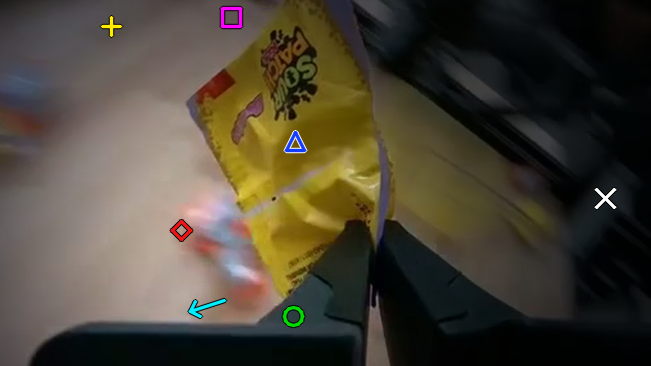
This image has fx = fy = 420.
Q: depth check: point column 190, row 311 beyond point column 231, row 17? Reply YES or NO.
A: NO
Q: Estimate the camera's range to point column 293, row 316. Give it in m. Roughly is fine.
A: around 0.06 meters
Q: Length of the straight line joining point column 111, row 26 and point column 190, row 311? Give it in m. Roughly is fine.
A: around 0.31 meters
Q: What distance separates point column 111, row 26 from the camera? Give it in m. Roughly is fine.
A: around 0.44 meters
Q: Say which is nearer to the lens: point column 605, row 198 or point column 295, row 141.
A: point column 295, row 141
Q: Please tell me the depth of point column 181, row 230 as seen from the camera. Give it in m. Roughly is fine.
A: around 0.36 meters
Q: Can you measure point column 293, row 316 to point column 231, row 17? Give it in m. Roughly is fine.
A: around 0.55 meters
